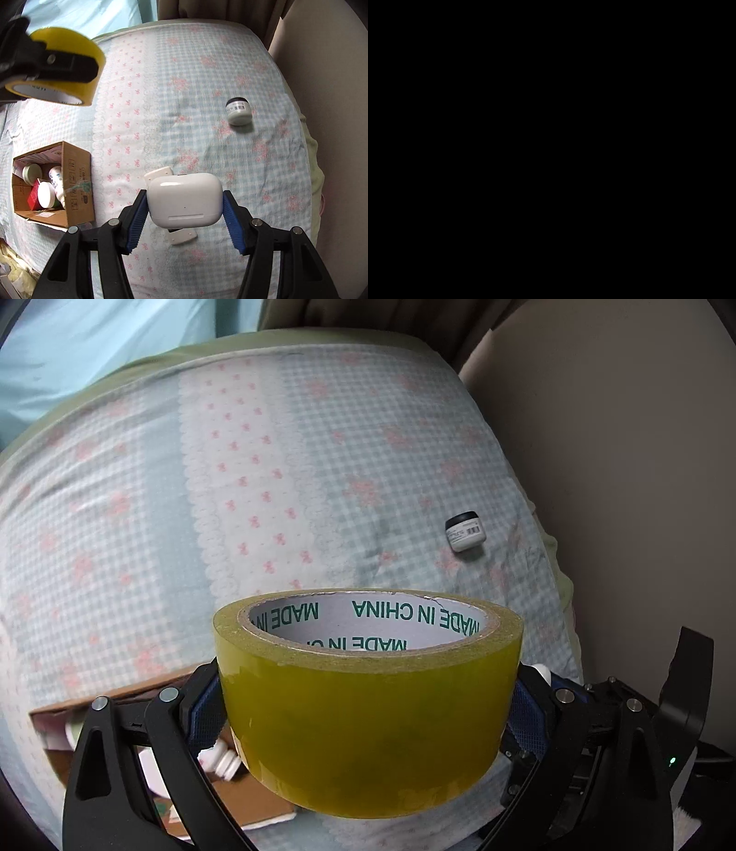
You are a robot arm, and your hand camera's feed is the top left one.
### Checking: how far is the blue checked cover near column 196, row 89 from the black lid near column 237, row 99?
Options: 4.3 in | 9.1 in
4.3 in

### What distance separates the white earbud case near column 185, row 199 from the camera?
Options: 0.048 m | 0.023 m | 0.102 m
0.102 m

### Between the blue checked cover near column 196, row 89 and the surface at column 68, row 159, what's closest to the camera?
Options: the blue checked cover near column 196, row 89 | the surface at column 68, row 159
the surface at column 68, row 159

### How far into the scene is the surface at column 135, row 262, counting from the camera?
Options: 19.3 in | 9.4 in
9.4 in

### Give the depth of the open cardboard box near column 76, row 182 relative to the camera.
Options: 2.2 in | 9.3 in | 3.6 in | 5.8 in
9.3 in

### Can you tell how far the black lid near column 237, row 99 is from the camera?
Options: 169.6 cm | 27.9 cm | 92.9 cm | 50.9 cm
27.9 cm

